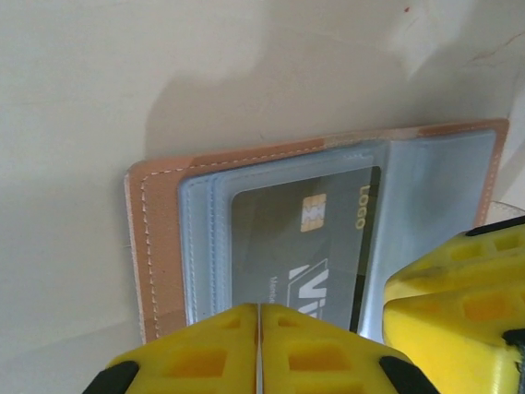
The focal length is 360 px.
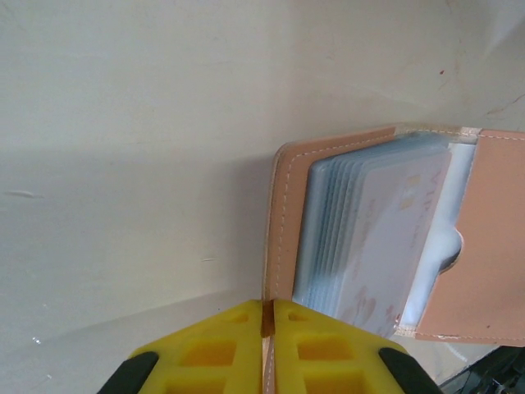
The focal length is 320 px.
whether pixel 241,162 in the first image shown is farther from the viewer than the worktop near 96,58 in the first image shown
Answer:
yes
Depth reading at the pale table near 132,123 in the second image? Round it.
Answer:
7 cm
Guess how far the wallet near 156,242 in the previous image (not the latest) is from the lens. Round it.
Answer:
9 cm
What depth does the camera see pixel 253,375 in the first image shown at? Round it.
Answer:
6 cm
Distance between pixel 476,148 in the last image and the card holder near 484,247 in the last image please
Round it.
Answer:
5 cm
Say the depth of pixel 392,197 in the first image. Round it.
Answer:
13 cm
